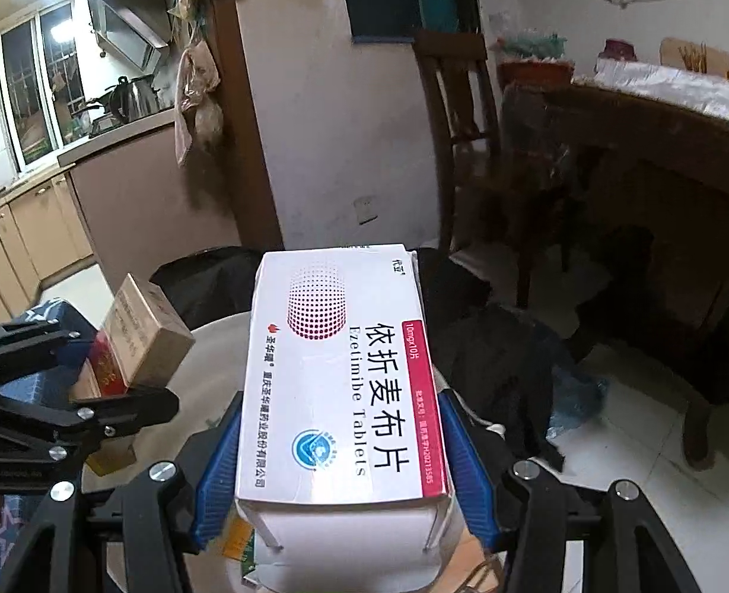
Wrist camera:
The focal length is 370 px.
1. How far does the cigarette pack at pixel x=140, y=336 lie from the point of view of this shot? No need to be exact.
Maybe 0.14 meters.
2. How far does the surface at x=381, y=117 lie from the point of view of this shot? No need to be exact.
Maybe 1.10 meters.
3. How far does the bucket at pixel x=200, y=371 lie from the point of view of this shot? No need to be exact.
Maybe 0.28 meters.
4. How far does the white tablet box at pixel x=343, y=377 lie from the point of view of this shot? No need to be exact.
Maybe 0.11 meters.
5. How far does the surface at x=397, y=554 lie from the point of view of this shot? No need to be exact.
Maybe 0.09 meters.
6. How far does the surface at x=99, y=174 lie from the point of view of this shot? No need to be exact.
Maybe 0.88 meters.
